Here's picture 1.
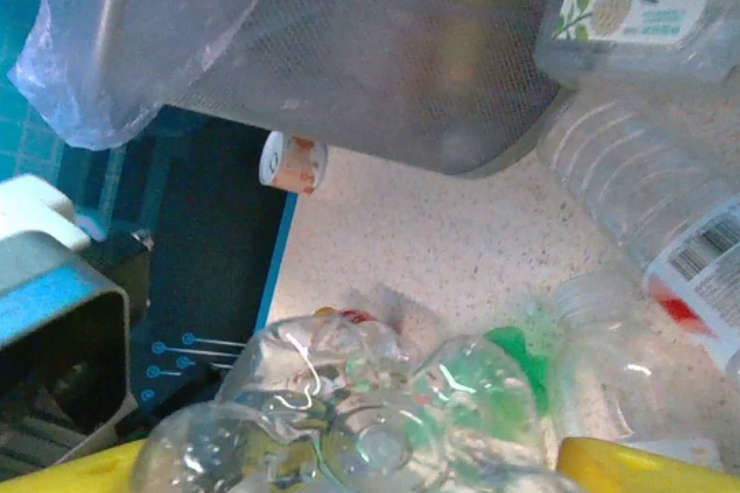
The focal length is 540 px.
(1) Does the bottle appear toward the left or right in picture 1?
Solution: right
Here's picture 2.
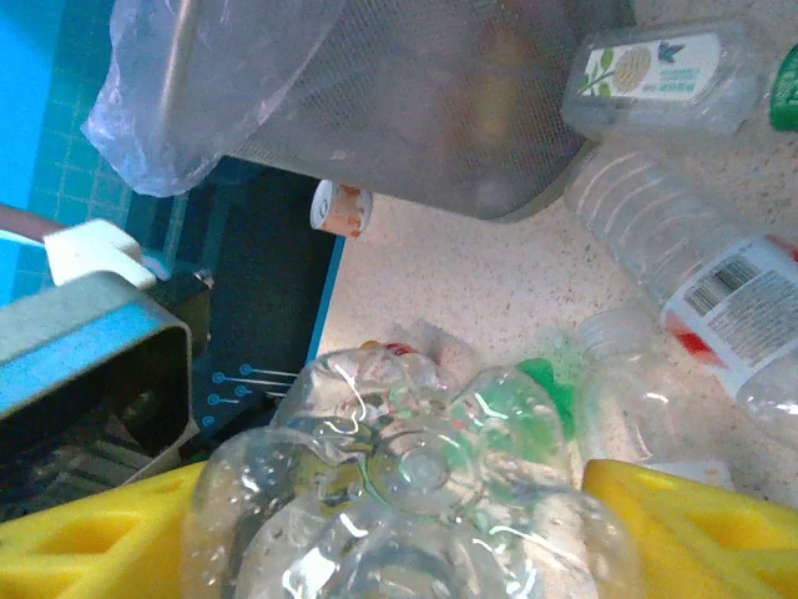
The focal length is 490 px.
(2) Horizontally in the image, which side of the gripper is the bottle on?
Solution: right
